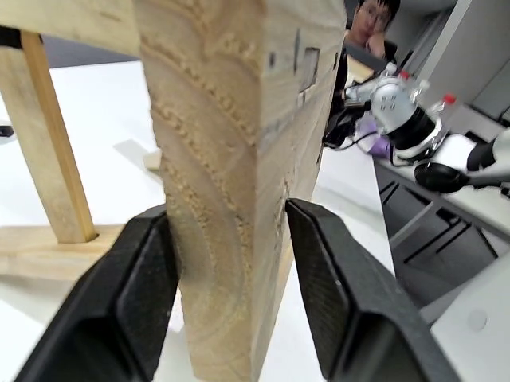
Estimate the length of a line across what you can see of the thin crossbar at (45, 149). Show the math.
Real span: about 14.1 cm
Opposite edges: (16, 49), (72, 243)
Span in pixels = sqrt((72 - 16)^2 + (243 - 49)^2) = 202 px
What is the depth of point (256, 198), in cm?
6.6
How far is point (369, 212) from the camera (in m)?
0.48
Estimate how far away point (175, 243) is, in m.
0.08
